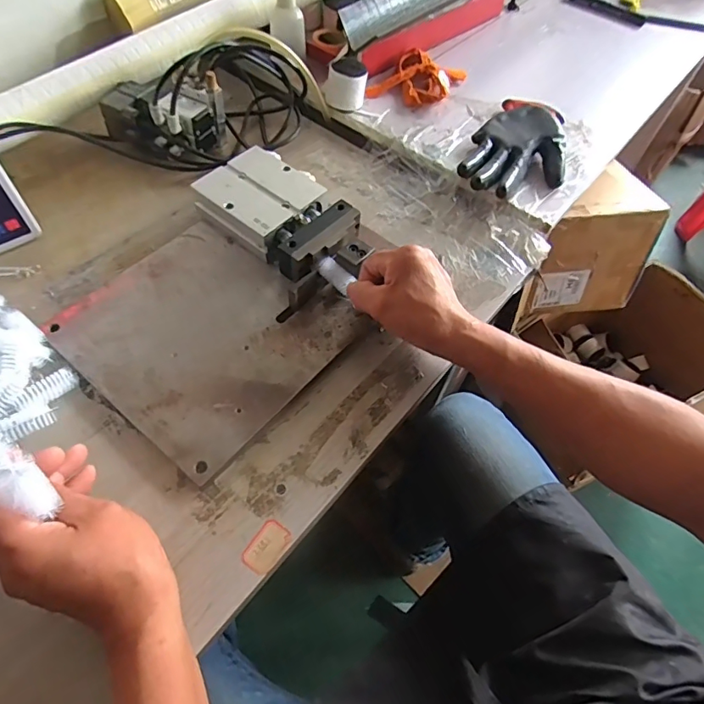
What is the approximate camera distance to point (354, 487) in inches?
39.72

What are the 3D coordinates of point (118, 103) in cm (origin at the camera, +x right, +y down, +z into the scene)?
(-27.1, -28.8, 55.9)

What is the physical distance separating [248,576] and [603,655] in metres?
0.33

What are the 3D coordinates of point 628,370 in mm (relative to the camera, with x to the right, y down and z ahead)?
(647, 43, 1128)

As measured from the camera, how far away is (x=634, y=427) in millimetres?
368

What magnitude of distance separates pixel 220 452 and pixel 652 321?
1092 mm

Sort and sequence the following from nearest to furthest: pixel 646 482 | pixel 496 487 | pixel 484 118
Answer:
pixel 646 482 < pixel 496 487 < pixel 484 118

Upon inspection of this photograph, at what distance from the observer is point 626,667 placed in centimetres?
42.6

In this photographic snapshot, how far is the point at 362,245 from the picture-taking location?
1.547 feet

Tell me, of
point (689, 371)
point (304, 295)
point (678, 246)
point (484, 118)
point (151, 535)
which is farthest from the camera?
point (678, 246)

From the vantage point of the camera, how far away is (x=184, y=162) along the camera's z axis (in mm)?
591

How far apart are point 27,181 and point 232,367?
0.37m

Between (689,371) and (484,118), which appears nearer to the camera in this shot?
(484,118)

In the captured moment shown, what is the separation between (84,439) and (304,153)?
0.43 metres

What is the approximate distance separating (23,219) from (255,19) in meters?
0.40

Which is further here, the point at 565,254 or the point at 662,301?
the point at 662,301

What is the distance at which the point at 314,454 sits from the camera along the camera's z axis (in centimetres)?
40.8

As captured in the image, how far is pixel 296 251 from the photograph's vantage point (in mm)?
464

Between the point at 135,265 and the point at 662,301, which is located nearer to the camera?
the point at 135,265

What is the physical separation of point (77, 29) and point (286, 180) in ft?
1.25

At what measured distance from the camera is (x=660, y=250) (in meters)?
1.67

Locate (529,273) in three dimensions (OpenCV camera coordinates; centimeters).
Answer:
(19.8, -8.7, 53.5)

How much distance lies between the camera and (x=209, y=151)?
61.3cm
